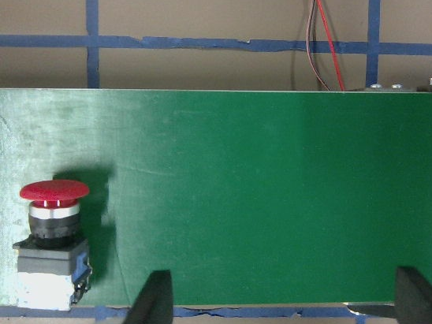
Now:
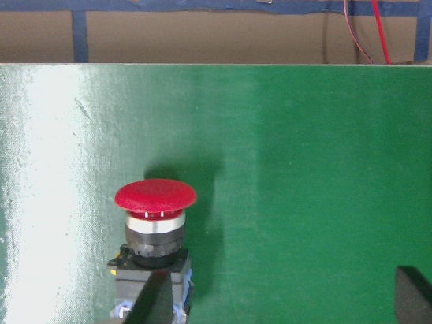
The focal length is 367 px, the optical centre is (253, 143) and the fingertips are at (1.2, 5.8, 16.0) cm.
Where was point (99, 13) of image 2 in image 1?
[110, 49]
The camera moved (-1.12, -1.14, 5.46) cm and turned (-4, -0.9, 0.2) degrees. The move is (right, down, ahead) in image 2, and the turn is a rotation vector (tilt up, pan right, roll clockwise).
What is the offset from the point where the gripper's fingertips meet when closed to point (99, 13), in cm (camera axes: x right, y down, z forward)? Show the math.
Match in image 1: (110, 49)
Lens distortion: small
With the camera's turn undone = (110, 49) rotated by (4, 0.9, -0.2) degrees = (113, 22)
Disparity in x = 113 − 99 = 14 px
Pixels from centre = 113 − 253 = -140 px
Depth = (focal length × move right − pixels from centre × move ahead) / disparity = (367 × (-1.12) − (-140) × 5.46) / 14 = (-411.04 − (-764.4)) / 14 = 353.36 / 14 = 25.2 cm
Right of the camera = (x − centre x) × depth / focal length = (99 − 253) × 25.2 / 367 = -10.6 cm
Down from the camera = (y − centre y) × depth / focal length = (13 − 143) × 25.2 / 367 = -8.9 cm
Offset = (right, down, depth) − fingertips = (-10.6, -8.9, 25.2) − (1.2, 5.8, 16.0) = (-11.8, -14.7, 9.2) cm
Between the fingers? no
